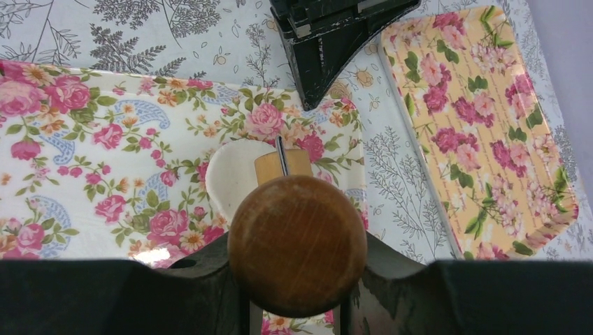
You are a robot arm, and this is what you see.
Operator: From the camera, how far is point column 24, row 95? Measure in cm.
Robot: 20.9 centimetres
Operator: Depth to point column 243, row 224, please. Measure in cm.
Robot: 7.6 centimetres
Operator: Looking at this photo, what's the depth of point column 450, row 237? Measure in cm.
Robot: 31.6 centimetres
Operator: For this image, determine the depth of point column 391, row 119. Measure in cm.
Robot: 32.0 centimetres
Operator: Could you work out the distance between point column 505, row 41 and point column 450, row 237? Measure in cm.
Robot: 27.5 centimetres
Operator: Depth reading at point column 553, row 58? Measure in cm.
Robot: 42.9 centimetres
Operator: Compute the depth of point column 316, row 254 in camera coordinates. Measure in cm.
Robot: 7.4 centimetres
